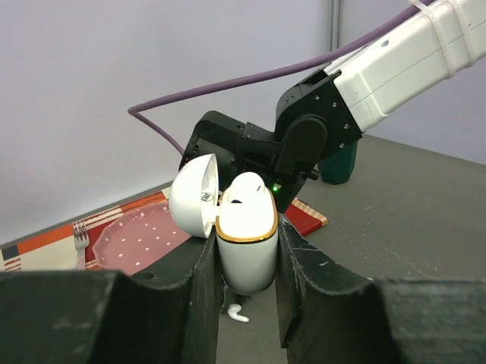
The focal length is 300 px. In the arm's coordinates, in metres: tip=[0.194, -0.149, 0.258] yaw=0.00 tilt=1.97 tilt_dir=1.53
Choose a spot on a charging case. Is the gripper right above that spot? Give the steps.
Charging case: at (245, 216)
Spot straight below the gripper: below the image
Gap right in the image ~ 0.002 m
Gap up in the image ~ -0.036 m, ignoring height (the point only appears above the landing spot because of the viewpoint)
Image right, in the arm's axes = (cos(yaw), sin(yaw)) = (cos(0.00), sin(0.00)) = (1.000, 0.000)
Image up, in the arm's axes = (-sin(yaw), cos(yaw)) = (0.000, 1.000)
Move = gap right * image right + gap up * image up = 0.002 * (1.000, 0.000) + (-0.036) * (0.000, 1.000) = (0.002, -0.036) m
Target = tip + move = (0.194, -0.149) + (0.002, -0.036) = (0.196, -0.185) m
Length of the move = sqrt(0.002**2 + (-0.036)**2) = 0.036 m
Lined up (within 0.02 m)? 0.036 >= 0.02, so no
